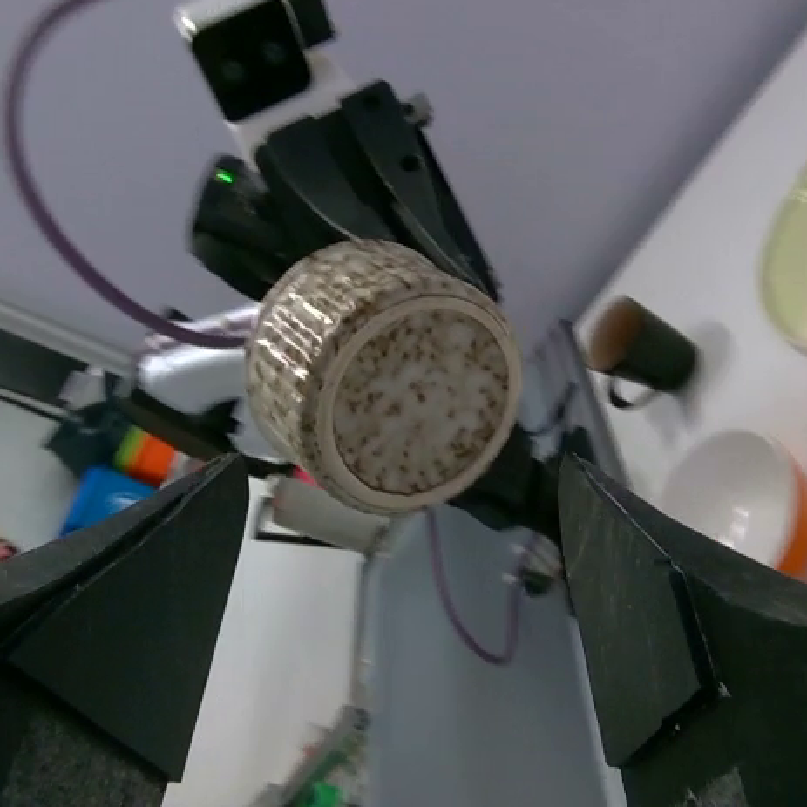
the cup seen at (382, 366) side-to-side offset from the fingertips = 0.2 in to the left
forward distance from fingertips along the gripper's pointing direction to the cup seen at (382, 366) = 1.1 in
